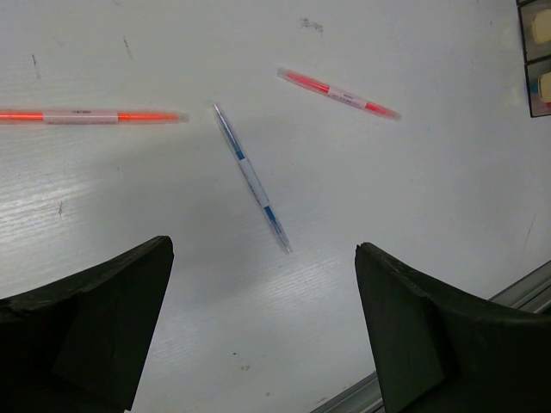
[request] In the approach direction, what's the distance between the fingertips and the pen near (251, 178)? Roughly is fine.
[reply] 13 centimeters along the approach axis.
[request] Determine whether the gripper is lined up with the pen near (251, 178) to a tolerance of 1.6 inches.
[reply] Nope
